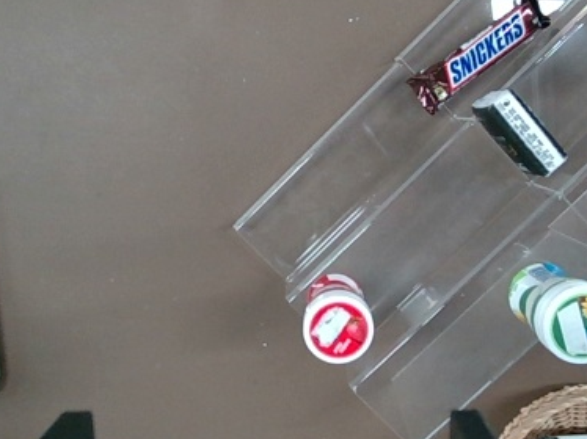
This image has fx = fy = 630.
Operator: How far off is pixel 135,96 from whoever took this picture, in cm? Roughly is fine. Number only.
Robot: 60
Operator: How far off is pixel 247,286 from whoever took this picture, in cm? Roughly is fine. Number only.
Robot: 62
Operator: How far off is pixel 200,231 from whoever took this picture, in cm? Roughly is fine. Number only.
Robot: 62
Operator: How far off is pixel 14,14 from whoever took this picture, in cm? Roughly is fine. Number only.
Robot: 60
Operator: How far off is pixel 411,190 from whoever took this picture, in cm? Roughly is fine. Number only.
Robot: 60
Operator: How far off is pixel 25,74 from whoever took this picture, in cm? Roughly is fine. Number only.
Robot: 60
